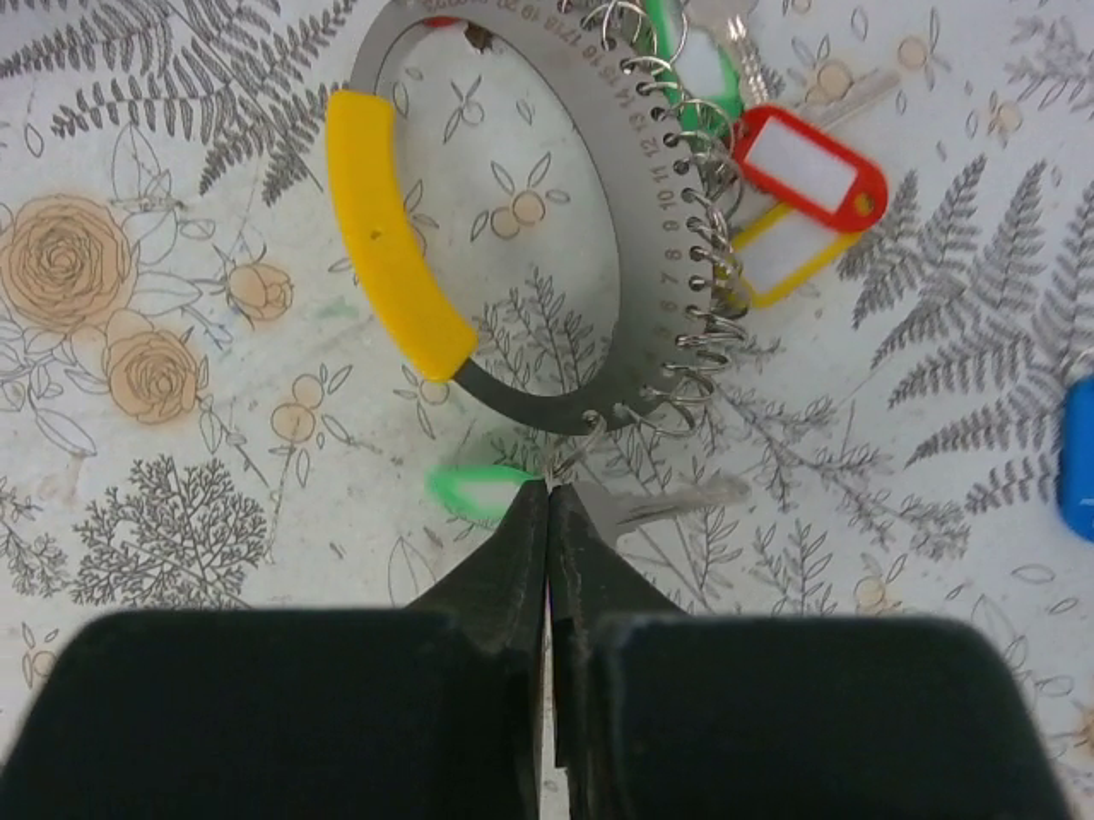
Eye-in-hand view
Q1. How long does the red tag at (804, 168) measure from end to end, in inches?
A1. 1.9 in

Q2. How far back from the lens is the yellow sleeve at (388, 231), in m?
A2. 0.169 m

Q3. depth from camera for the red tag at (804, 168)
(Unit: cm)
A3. 18.8 cm

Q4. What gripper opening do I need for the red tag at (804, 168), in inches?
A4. 0.9 in

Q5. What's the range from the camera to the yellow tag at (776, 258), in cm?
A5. 19.2 cm

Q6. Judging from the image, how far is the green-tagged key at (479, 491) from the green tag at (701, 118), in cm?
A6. 12.1 cm

